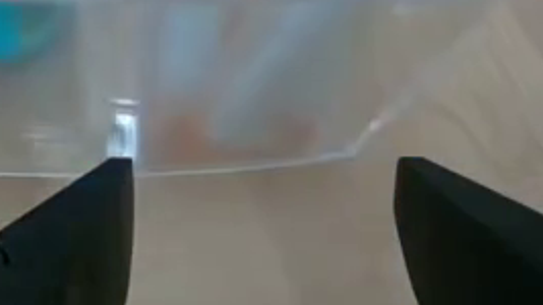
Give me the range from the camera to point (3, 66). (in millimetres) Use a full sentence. Looking through the camera, point (3, 66) is about 158 mm away.
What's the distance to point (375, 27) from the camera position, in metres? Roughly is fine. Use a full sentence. Point (375, 27) sits 0.18 m from the camera.
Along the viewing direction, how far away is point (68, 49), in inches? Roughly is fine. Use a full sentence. In camera coordinates, point (68, 49) has a depth of 6 in.
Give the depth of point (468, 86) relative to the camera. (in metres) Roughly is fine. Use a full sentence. From the lens, point (468, 86) is about 0.19 m away.
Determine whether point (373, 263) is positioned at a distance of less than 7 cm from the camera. No
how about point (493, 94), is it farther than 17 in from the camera No
